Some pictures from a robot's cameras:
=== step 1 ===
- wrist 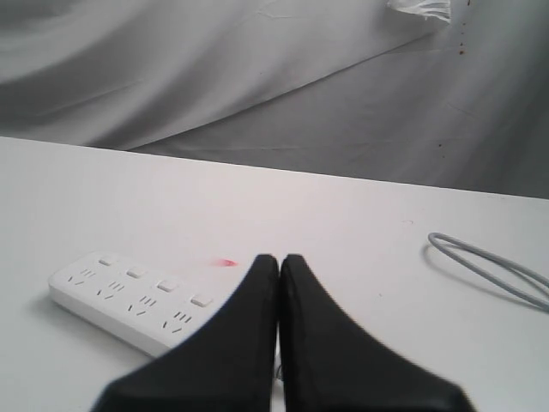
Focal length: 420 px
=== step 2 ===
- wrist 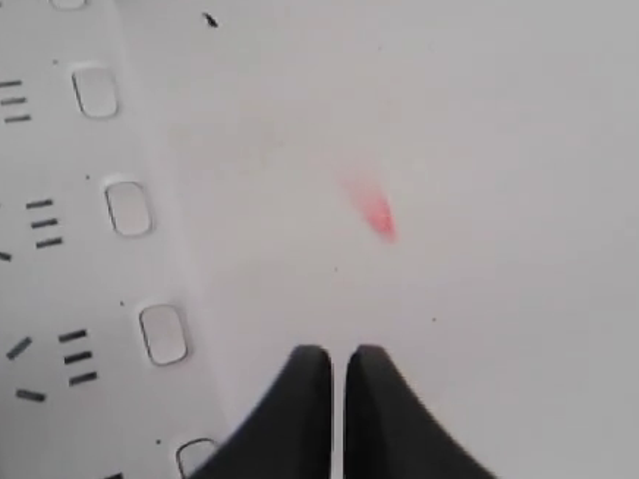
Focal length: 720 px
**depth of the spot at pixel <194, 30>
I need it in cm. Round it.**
Estimated at 30 centimeters.

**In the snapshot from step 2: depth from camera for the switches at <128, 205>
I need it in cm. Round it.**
23 centimeters or so.

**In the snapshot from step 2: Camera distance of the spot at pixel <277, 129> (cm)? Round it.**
Roughly 29 centimeters.

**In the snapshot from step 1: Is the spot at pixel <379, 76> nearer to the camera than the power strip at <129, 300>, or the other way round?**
The power strip at <129, 300>, by the look of it.

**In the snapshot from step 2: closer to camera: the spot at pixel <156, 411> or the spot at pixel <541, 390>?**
The spot at pixel <156, 411>, by the look of it.

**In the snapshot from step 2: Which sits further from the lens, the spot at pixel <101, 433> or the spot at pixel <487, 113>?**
the spot at pixel <487, 113>

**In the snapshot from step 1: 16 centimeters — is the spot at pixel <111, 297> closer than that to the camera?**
No

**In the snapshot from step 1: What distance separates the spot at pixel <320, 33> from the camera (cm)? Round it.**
I'd say 109 centimeters.

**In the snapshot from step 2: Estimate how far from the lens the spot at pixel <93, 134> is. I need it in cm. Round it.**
The depth is 23 centimeters.

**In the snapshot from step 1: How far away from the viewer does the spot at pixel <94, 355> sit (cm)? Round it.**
Close to 36 centimeters.

